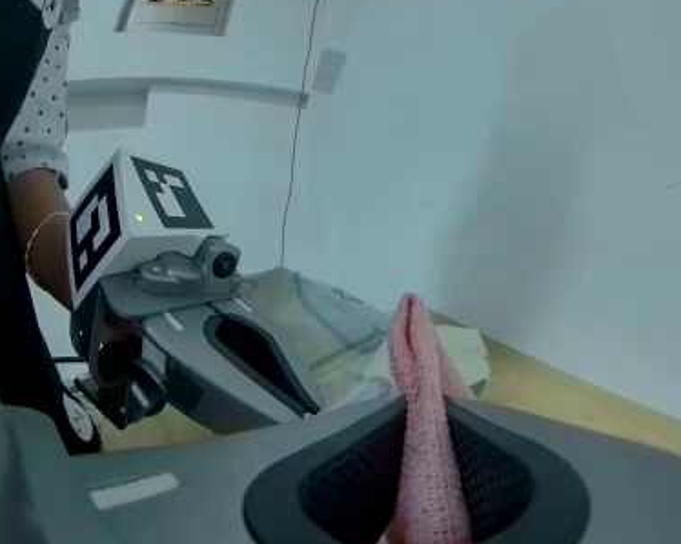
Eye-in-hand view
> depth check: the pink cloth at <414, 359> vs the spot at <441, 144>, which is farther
the spot at <441, 144>
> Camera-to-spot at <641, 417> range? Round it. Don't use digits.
nineteen centimetres
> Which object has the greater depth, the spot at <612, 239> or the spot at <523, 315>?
the spot at <523, 315>
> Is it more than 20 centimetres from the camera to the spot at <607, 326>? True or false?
true
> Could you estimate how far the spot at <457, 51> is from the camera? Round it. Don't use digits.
forty-seven centimetres
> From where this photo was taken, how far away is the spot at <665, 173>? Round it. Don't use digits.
seventeen centimetres
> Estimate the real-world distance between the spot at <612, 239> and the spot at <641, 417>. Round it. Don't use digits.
twenty-five centimetres
